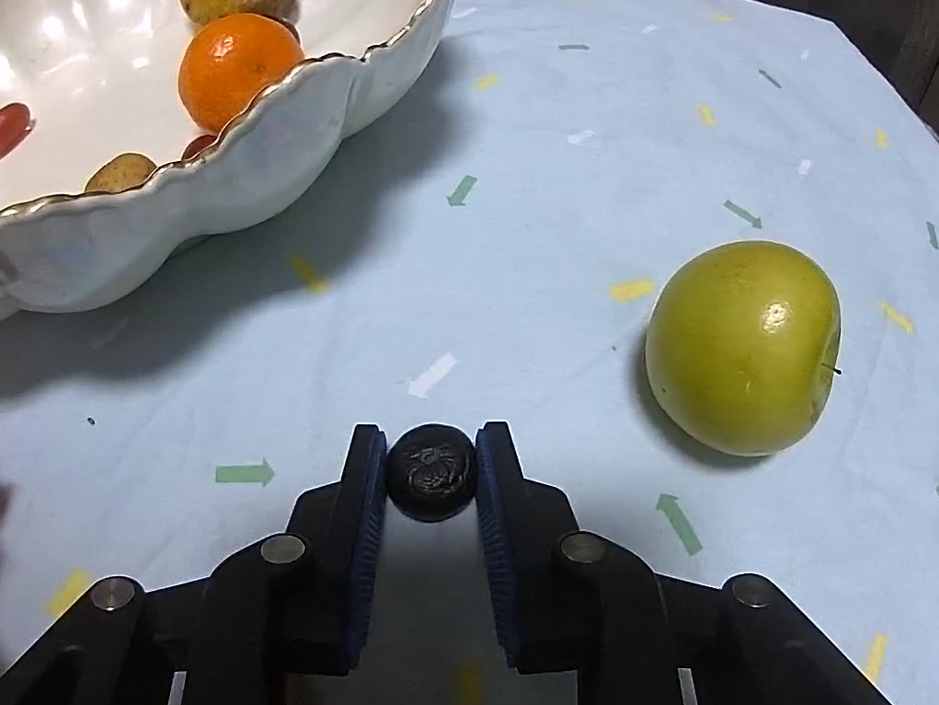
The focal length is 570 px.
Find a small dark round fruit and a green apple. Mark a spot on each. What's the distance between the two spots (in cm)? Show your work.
Small dark round fruit: at (432, 462), depth: about 11.5 cm
Green apple: at (744, 325), depth: about 9.8 cm
Gap in the image plane: about 6.7 cm
Depth gap = 11.5 - 9.8 = 1.7 cm
Distance = sqrt(gap in the image plane^2 + depth gap^2) = sqrt(6.7^2 + 1.7^2) = 6.9 cm
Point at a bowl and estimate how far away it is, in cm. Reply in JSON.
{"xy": [80, 13], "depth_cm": 24.6}
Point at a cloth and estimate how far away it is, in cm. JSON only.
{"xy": [478, 259], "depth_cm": 16.3}
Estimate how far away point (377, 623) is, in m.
0.103
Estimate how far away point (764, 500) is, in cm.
11.2
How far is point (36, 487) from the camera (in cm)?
11.9
